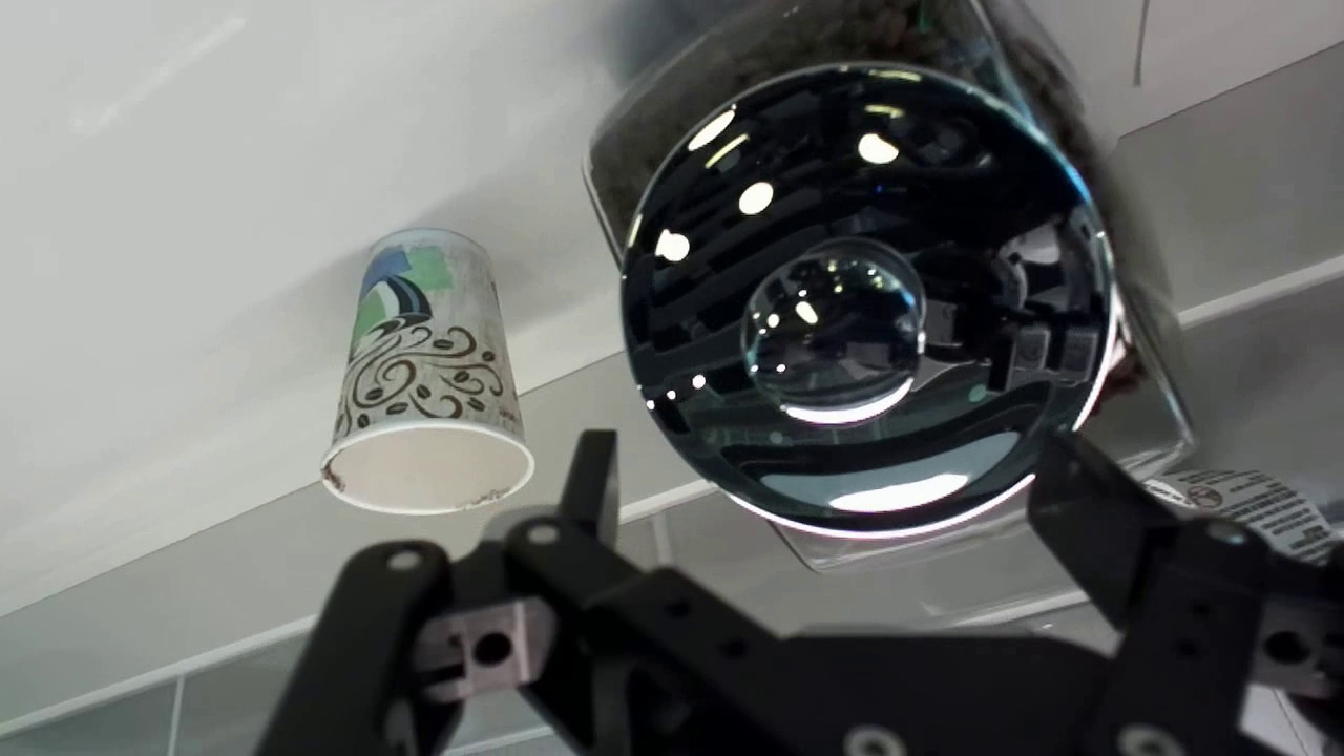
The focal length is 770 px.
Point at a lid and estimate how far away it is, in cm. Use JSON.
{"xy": [869, 311], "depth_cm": 19.1}
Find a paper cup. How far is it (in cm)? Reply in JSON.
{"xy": [426, 455], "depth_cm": 35.6}
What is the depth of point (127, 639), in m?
0.604
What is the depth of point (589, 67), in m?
0.301
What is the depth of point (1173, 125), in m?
0.379
